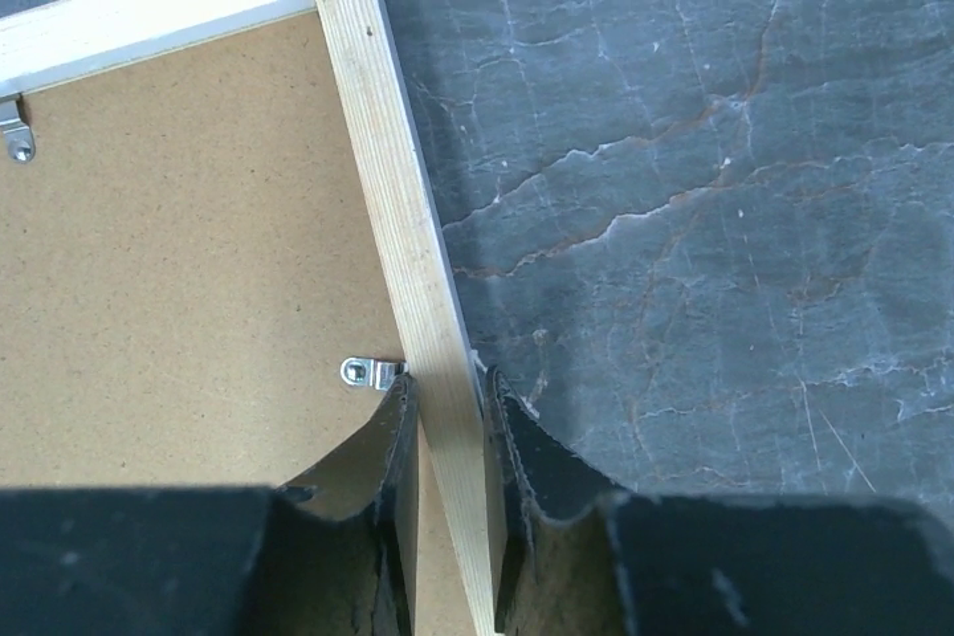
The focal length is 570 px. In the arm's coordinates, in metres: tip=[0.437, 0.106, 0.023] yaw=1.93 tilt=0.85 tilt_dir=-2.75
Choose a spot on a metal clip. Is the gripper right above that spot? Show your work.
Metal clip: pixel (5, 109)
Where the gripper would land: (455, 382)
Gap right in the picture ~ -0.124 m
Gap up in the picture ~ 0.074 m
Picture right, in the arm's axes = (cos(yaw), sin(yaw)) = (cos(1.93), sin(1.93)) = (-0.352, 0.936)
Picture up, in the arm's axes = (-sin(yaw), cos(yaw)) = (-0.936, -0.352)
Move = gap right * picture right + gap up * picture up = -0.124 * (-0.352, 0.936) + 0.074 * (-0.936, -0.352) = (-0.026, -0.142) m
Goal = tip + move = (0.437, 0.106) + (-0.026, -0.142) = (0.411, -0.036) m
Length of the move = sqrt((-0.026)**2 + (-0.142)**2) = 0.144 m
Lined up (within 0.02 m)? 0.144 >= 0.02, so no
